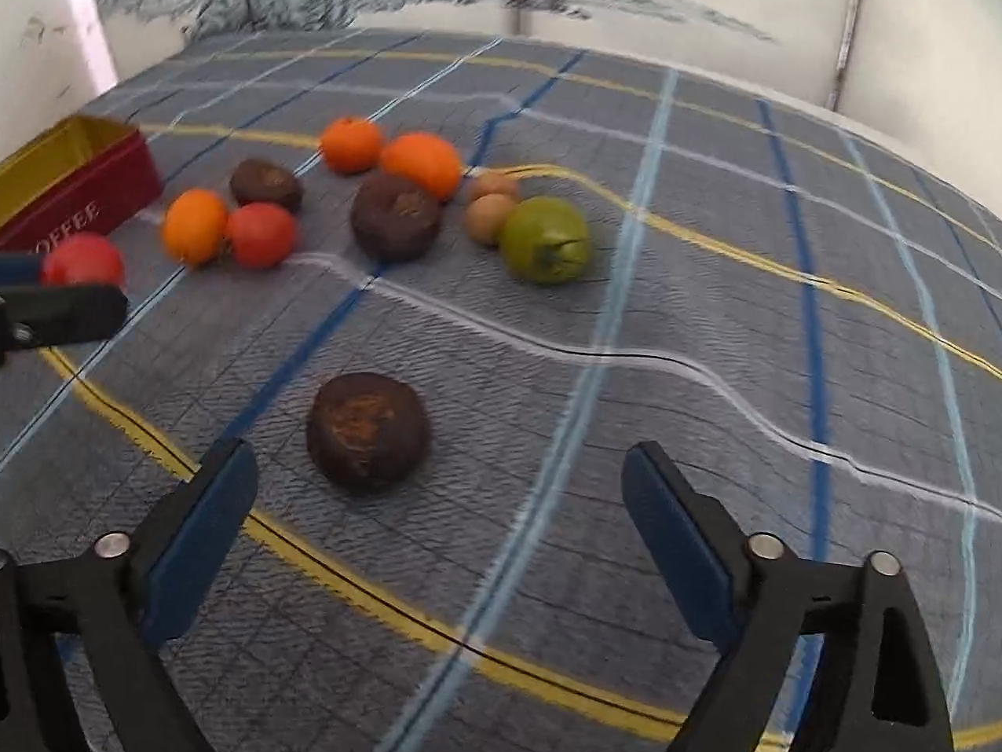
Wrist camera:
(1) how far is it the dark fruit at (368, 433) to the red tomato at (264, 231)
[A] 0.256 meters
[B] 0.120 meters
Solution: [B]
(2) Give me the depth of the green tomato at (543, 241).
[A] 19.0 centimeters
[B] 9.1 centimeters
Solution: [A]
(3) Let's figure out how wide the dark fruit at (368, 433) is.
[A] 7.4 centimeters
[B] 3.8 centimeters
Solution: [B]
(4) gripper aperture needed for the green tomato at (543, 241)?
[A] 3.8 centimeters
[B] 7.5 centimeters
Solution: [A]
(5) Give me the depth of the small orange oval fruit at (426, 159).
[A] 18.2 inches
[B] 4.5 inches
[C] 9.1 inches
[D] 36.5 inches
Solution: [C]
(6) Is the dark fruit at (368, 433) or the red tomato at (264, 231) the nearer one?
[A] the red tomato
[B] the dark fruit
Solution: [B]
